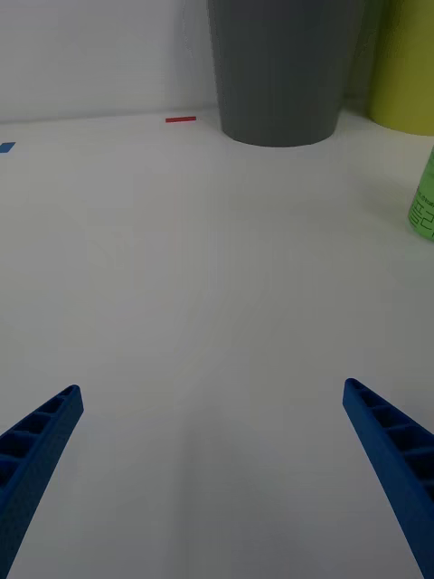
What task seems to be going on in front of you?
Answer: No clear task is visible, but you may be about to sort items into containers.
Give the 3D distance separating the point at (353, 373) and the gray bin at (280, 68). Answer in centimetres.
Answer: Roughly 33.1 centimeters.
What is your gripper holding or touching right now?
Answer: Nothing
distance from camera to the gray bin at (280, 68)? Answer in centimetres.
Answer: Roughly 37.2 centimeters.
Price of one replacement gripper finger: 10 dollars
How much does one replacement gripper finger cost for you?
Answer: 10 dollars
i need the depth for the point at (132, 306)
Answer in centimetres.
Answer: Roughly 24.4 centimeters.
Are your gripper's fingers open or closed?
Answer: Open
